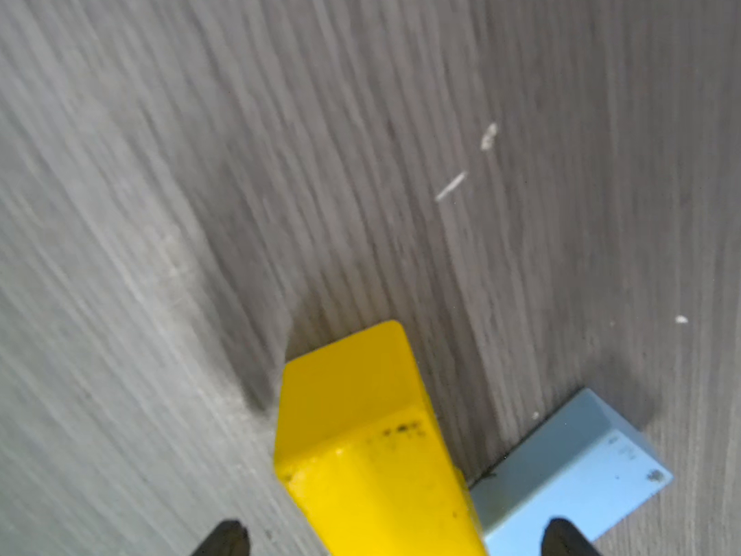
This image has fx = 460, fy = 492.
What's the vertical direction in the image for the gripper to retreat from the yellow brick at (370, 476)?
down
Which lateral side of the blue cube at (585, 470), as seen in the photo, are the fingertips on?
left
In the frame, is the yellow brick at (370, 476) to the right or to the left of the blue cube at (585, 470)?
left
